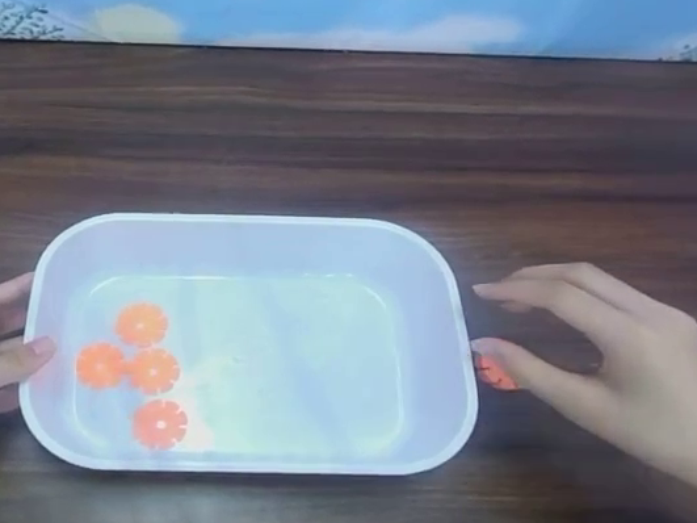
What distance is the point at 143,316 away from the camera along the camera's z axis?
41.7cm

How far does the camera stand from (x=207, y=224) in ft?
1.331

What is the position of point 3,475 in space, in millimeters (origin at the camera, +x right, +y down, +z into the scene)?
(-198, 139, 347)

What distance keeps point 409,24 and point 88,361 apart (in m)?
0.385

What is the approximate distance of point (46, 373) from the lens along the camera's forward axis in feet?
1.215

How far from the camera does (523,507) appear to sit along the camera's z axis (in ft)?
1.398

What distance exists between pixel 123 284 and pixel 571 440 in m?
0.298

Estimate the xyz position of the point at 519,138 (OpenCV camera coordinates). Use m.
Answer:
(0.126, -0.105, 0.559)

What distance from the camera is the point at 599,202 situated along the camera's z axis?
54.0cm

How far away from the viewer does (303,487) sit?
0.399 meters

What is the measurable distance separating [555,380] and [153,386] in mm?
220

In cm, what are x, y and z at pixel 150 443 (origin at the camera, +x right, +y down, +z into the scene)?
(-11.8, 12.2, 37.8)

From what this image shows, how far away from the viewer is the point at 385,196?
50.1cm

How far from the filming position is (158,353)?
0.401m

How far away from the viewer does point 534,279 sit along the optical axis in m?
0.357

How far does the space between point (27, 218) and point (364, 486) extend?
296 millimetres
